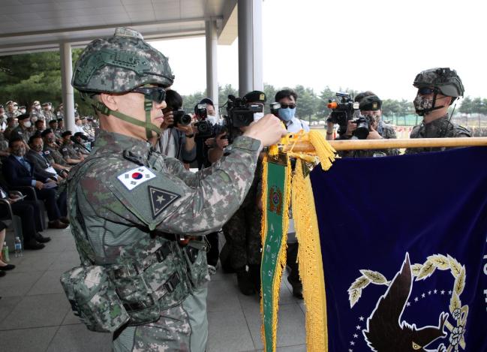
Q1. Could you check which is nearer to the camera, the military boot at column 255, row 276 or the green camouflage uniform jacket at column 153, row 209?
Options: the green camouflage uniform jacket | the military boot
A1. the green camouflage uniform jacket

Q2. Could you estimate how far the combat helmet with goggles at column 123, row 73 is from the camera?
Options: 40 cm | 111 cm | 67 cm | 185 cm
A2. 185 cm

Q3. Compute the depth of the eyeglasses at column 152, row 93 in camera coordinates.
Options: 126 cm | 286 cm | 431 cm | 190 cm
A3. 190 cm

Q4. Figure out whether pixel column 139, row 57 or pixel column 392, row 258 is nearer the camera.
Options: pixel column 139, row 57 | pixel column 392, row 258
A4. pixel column 139, row 57

Q5. What's the spatial distance between the combat helmet with goggles at column 123, row 73 and the military boot at column 255, row 276?
Options: 104 cm | 239 cm | 69 cm | 158 cm
A5. 239 cm

